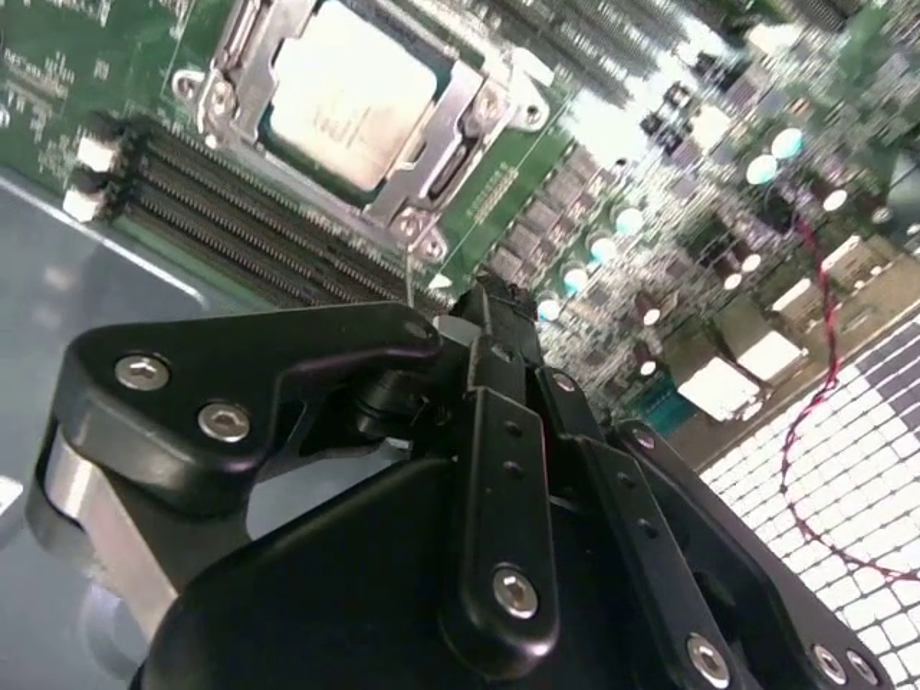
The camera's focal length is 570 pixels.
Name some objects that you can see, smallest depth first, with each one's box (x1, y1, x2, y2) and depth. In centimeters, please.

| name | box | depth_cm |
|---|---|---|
| white metal grid | [703, 319, 920, 690] | 15.1 |
| silver CPU processor | [172, 0, 551, 262] | 17.2 |
| green circuit board | [0, 0, 572, 293] | 17.8 |
| black memory slot | [135, 121, 446, 313] | 20.3 |

